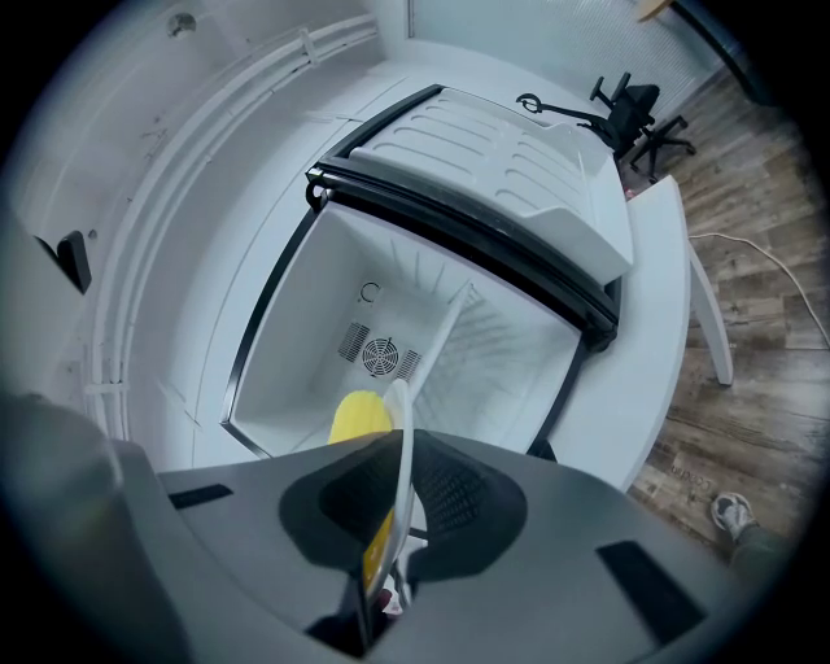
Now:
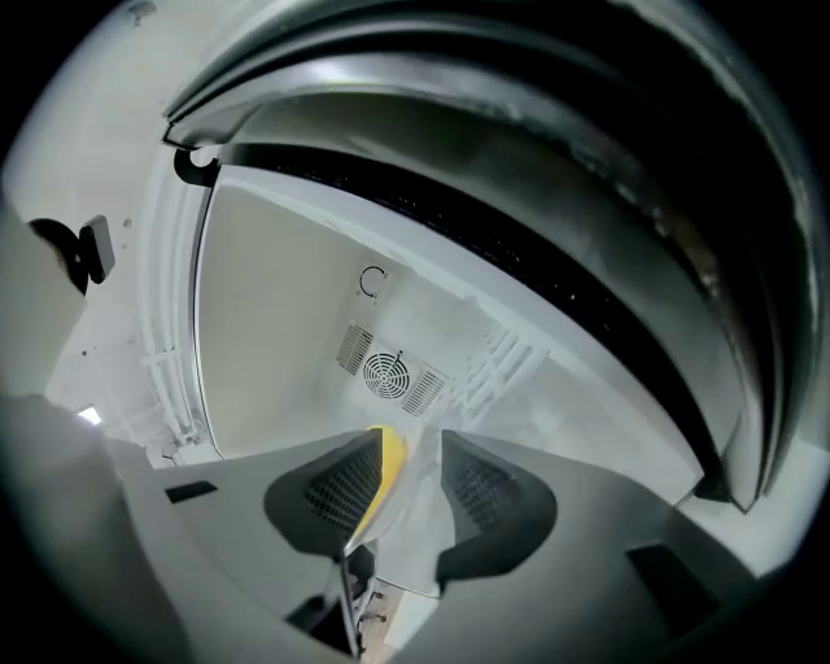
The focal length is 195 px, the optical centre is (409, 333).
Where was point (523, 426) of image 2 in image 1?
[480, 379]
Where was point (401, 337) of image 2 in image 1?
[390, 327]
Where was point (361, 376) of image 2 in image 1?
[360, 360]
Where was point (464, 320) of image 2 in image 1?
[430, 312]
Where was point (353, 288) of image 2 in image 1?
[355, 297]
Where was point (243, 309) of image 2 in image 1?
[307, 285]
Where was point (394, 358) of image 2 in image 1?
[387, 341]
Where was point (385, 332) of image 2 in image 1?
[379, 325]
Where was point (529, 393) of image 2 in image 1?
[478, 354]
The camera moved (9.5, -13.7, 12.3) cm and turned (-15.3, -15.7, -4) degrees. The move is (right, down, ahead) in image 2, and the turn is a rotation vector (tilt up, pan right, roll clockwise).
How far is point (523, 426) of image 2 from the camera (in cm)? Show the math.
In image 1: (480, 379)
Lens distortion: too large to triangulate
Depth: about 26.9 cm
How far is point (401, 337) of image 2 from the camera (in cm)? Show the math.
In image 1: (390, 327)
Lens distortion: small
With the camera's turn undone = (390, 327) rotated by (15.3, 15.7, 4) degrees = (447, 273)
Parallax in y = 273 - 337 = -64 px
Pixels from centre = 273 - 333 = -60 px
Depth = (focal length * move down - pixels from centre * move ahead) / parallax = (195 * (-13.7) - (-60) * 12.3) / (-64) = (-2671.5 - (-738)) / (-64) = -1933.5 / (-64) = 30.2 cm
